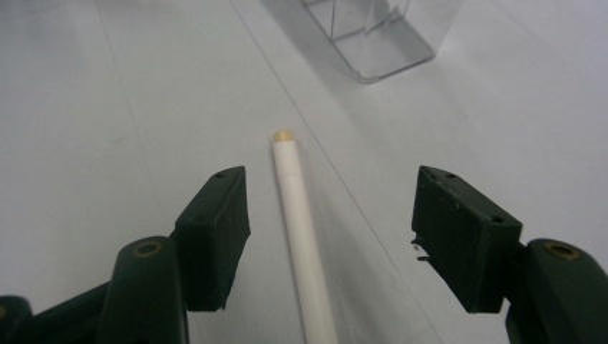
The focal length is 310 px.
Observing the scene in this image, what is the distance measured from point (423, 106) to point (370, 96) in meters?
0.03

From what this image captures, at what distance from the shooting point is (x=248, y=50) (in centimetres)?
21.1

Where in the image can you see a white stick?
(301,237)

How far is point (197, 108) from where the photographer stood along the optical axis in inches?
7.52

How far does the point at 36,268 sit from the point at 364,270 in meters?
0.16

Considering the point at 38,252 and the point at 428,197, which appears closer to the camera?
the point at 428,197

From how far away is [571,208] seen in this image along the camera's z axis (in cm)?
15.9

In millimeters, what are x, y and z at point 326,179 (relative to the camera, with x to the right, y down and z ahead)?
(12, 5, 168)

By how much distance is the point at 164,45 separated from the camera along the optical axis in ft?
0.70

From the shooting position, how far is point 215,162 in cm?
17.4

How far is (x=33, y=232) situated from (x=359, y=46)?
0.657 feet

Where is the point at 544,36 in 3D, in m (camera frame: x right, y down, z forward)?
(0.165, -0.092, 0.212)

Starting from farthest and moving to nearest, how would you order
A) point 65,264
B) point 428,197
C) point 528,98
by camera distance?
1. point 528,98
2. point 65,264
3. point 428,197

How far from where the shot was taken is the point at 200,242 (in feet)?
0.23

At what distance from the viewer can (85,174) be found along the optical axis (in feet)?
0.56

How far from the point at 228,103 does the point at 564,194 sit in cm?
19.3

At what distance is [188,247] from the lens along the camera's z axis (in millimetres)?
69

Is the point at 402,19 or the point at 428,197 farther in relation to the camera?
the point at 402,19
